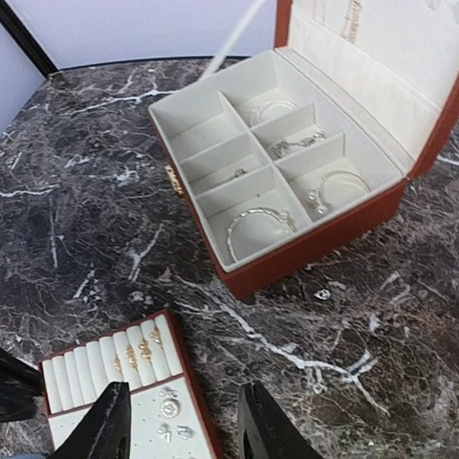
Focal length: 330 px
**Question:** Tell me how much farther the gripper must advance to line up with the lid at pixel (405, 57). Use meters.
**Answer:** Around 0.166 meters

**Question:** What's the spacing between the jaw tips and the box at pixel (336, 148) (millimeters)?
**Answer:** Around 285 millimeters

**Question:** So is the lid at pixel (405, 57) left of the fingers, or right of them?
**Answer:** Right

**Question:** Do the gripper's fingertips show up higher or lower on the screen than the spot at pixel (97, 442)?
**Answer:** Higher

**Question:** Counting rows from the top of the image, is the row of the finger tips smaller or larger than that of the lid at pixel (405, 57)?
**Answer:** Larger

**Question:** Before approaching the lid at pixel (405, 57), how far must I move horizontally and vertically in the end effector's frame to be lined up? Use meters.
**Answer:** 0.171 meters to the right and 0.126 meters up

